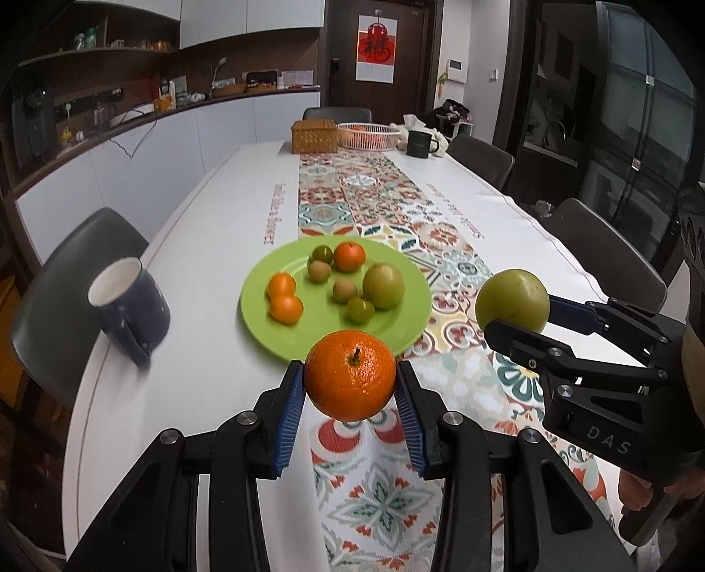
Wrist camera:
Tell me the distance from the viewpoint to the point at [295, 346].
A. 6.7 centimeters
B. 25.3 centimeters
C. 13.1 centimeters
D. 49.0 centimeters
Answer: B.
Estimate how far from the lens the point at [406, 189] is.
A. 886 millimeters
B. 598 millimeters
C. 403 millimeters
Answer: B.
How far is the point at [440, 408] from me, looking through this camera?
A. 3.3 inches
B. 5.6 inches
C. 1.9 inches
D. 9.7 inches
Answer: A.
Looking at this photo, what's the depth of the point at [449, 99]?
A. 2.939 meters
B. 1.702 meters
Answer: B.
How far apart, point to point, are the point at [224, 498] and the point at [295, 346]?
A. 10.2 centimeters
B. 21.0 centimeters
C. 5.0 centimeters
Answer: B.
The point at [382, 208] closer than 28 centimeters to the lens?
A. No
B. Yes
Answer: A.
